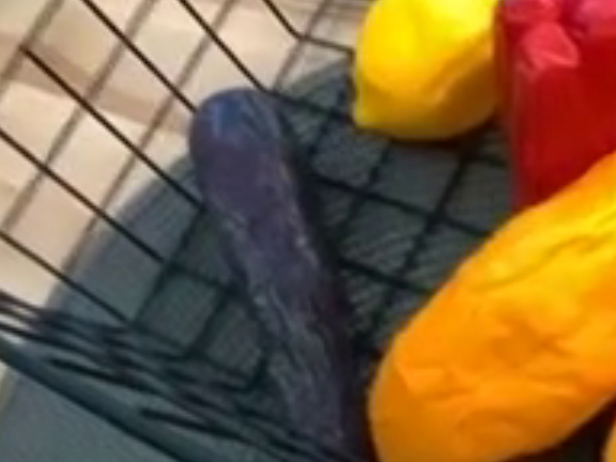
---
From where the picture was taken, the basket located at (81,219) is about 41.9 cm away.
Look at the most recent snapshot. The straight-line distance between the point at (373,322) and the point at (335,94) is 9.8 cm.
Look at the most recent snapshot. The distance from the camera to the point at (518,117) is 29.1 cm.
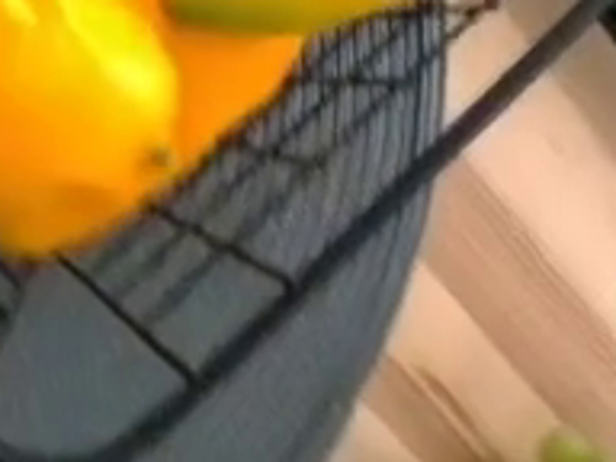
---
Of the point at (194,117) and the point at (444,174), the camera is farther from the point at (444,174).
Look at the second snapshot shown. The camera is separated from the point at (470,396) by 33.8 cm.
